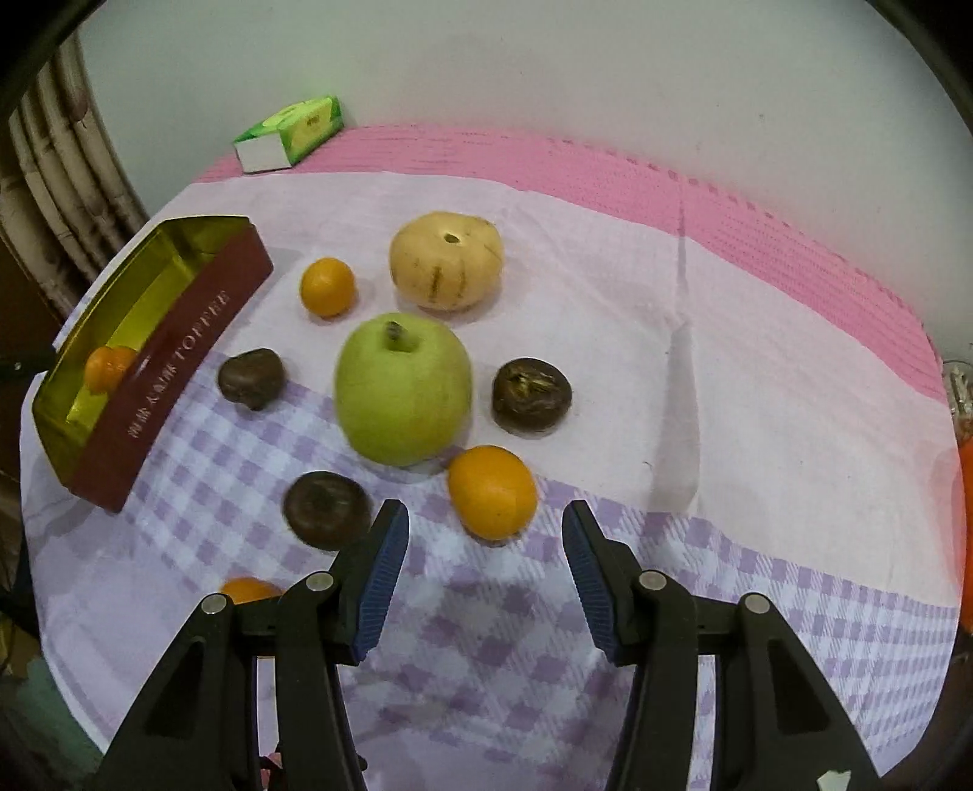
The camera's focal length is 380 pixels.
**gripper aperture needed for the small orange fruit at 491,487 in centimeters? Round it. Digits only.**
3

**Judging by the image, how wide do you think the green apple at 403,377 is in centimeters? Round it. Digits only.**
6

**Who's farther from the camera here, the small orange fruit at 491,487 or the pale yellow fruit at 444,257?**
pale yellow fruit

